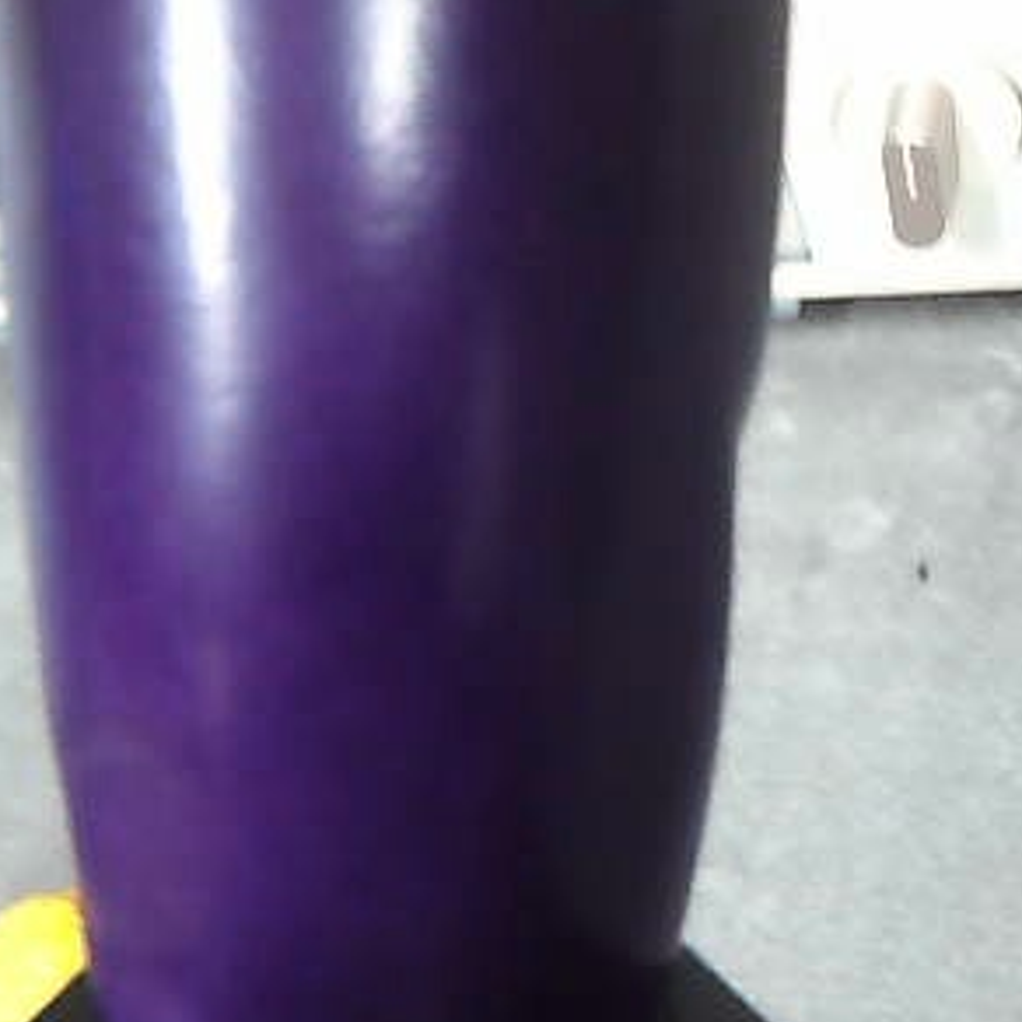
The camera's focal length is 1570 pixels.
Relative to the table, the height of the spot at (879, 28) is 10 cm.
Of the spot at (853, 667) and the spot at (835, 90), the spot at (835, 90) is higher.
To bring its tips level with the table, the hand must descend 21 cm.
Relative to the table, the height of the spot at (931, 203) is 7 cm.
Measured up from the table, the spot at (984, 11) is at 11 cm.
